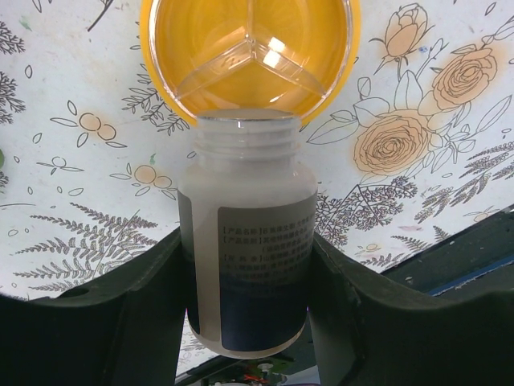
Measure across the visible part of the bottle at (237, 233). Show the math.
Physical size ≈ 4.5 cm
Opposite edges: (181, 233), (312, 233)
Apparent size = 312 − 181 = 131 px
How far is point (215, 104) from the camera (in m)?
0.12
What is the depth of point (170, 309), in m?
0.11
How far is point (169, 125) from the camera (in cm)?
14.4
